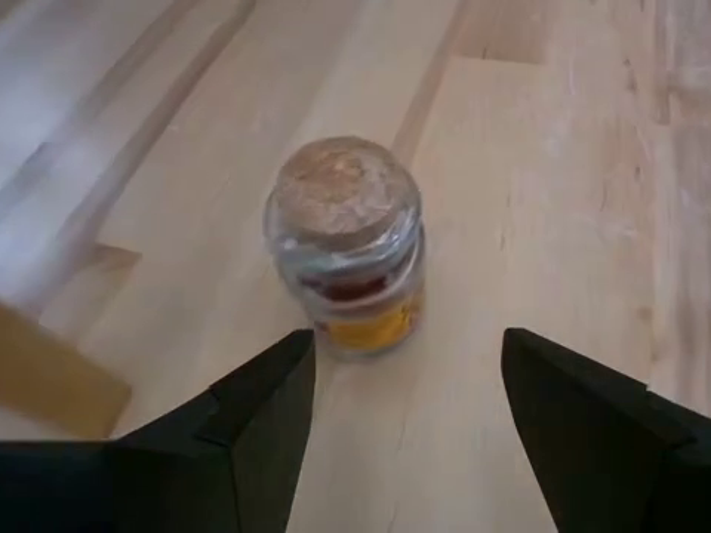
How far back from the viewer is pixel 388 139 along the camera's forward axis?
202 millimetres

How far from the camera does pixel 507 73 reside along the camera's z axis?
8.59 inches

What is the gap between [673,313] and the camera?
14.5 centimetres

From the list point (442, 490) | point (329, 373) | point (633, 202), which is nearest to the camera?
point (442, 490)

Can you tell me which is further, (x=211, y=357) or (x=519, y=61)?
(x=519, y=61)

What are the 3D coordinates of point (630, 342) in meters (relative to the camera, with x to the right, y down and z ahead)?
(0.081, 0.023, 0.142)

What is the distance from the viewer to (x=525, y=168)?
0.607 ft

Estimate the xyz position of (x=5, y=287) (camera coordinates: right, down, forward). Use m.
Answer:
(-0.132, 0.008, 0.178)

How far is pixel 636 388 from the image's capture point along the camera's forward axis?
0.074 m

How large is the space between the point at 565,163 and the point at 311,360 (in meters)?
0.136

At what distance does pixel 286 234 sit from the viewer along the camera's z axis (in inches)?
4.32

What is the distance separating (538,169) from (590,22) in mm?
105

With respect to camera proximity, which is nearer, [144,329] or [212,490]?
[212,490]

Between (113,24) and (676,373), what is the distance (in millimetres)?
328

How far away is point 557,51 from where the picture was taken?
22.3 centimetres

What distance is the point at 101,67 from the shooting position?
25.8cm

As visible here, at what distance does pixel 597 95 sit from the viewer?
203mm

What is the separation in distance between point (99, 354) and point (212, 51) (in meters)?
0.174

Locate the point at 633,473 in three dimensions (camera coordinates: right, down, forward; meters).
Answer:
(0.036, 0.027, 0.061)

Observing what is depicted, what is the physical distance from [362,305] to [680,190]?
0.131 meters

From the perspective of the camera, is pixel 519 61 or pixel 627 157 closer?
pixel 627 157

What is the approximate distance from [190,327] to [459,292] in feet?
0.296

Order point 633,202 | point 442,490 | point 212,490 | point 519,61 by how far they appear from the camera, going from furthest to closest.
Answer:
point 519,61 → point 633,202 → point 442,490 → point 212,490
